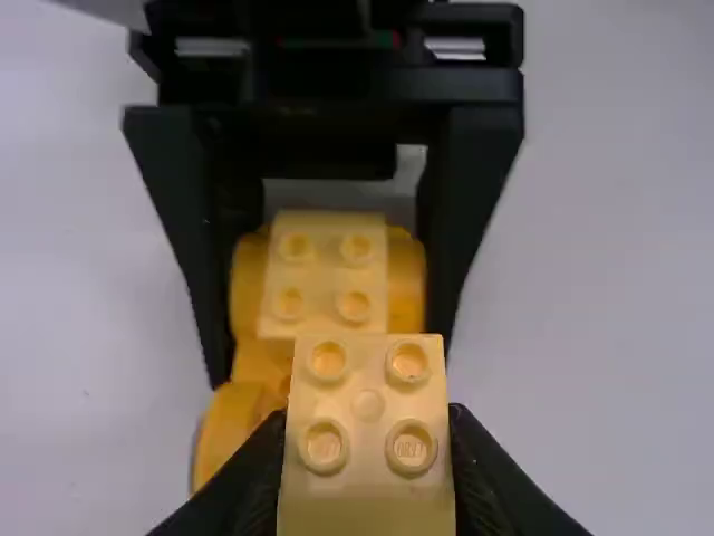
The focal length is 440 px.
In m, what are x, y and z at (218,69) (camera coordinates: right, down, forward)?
(-0.041, -0.056, 0.119)

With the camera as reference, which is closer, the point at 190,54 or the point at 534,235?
the point at 190,54

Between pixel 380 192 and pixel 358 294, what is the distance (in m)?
0.08

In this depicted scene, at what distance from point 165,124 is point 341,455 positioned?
88mm

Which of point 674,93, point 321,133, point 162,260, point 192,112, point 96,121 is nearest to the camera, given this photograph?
point 192,112

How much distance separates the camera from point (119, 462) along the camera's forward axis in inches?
4.96

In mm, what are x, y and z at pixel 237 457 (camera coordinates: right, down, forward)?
(-21, 30, 70)

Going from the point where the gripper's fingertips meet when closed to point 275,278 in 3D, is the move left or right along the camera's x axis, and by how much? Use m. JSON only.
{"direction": "left", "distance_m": 0.024}

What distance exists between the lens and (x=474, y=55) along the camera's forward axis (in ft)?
0.38

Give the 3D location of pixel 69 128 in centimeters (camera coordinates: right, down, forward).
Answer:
(-13.1, -6.3, 19.1)

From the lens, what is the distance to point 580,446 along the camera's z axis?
5.28 inches

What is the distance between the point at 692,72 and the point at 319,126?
0.23 m

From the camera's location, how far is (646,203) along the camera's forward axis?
0.18 meters

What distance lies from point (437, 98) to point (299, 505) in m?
0.09

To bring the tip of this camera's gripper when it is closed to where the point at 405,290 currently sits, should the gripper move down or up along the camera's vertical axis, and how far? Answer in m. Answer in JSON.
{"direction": "up", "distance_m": 0.029}

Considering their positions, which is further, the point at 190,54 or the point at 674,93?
the point at 674,93

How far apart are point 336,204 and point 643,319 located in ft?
0.40

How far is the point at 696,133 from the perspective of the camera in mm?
209

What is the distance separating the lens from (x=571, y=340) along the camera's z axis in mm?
152

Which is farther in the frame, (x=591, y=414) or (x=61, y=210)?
(x=61, y=210)

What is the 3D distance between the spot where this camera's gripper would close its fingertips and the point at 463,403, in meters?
0.05

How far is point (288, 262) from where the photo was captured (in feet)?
0.38

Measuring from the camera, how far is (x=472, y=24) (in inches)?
4.28

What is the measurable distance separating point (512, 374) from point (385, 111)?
9.3 centimetres

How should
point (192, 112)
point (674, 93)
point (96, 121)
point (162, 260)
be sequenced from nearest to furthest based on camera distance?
point (192, 112)
point (162, 260)
point (96, 121)
point (674, 93)

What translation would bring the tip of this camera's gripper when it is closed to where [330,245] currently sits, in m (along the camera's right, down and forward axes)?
(-0.010, -0.042, 0.024)

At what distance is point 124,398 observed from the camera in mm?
135
